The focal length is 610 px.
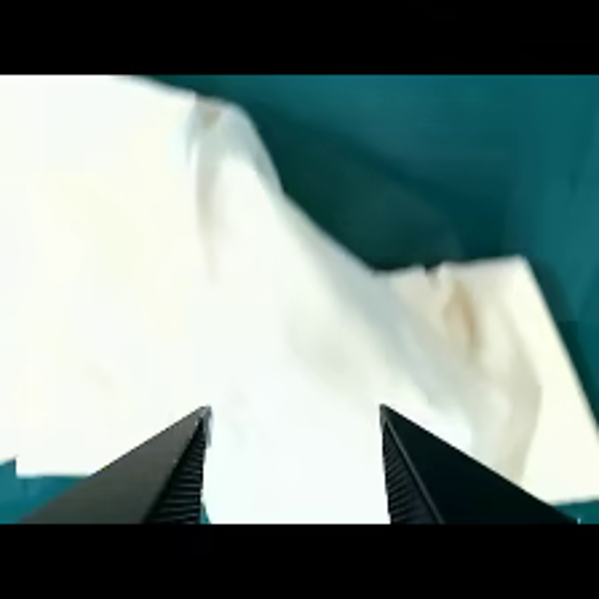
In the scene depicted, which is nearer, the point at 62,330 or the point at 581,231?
the point at 581,231

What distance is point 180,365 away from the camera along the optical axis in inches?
14.93

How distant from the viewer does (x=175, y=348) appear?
37.9cm

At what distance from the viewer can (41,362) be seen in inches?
16.92

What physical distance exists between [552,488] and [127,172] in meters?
0.298

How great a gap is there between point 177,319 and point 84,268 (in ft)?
0.259

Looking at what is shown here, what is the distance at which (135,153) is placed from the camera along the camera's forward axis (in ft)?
1.244

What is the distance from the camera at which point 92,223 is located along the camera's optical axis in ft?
1.302

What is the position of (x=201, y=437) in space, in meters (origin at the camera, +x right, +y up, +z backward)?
(-0.015, -0.026, -0.154)

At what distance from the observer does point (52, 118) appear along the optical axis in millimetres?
390

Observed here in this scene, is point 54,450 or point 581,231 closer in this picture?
point 581,231

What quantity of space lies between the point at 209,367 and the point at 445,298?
5.52 inches

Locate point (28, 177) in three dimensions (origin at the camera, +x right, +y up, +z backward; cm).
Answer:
(-15.4, 10.3, -40.9)

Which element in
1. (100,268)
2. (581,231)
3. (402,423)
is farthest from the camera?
(100,268)

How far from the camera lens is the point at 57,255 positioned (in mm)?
411

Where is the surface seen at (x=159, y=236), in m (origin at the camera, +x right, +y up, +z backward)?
(-0.062, 0.059, -0.377)

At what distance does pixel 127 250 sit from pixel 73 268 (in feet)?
0.145

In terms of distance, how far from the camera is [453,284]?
12.28 inches

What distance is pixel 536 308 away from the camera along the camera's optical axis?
0.972ft

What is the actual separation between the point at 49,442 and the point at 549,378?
330 mm

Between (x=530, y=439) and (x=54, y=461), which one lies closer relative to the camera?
(x=530, y=439)

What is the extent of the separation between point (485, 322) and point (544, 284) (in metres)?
0.032

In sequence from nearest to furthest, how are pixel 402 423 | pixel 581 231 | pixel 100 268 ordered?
1. pixel 402 423
2. pixel 581 231
3. pixel 100 268
